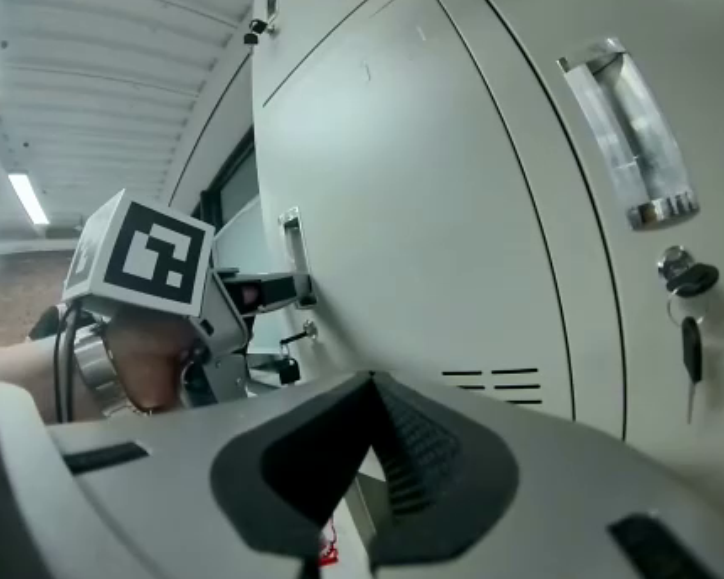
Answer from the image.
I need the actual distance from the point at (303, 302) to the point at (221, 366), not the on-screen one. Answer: approximately 11.3 cm
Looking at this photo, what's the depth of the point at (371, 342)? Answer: approximately 21.9 cm
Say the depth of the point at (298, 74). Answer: approximately 23.4 cm
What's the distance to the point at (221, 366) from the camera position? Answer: approximately 16.8 cm
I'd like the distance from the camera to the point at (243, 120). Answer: approximately 168.0 cm
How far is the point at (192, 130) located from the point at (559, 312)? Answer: approximately 271.3 cm
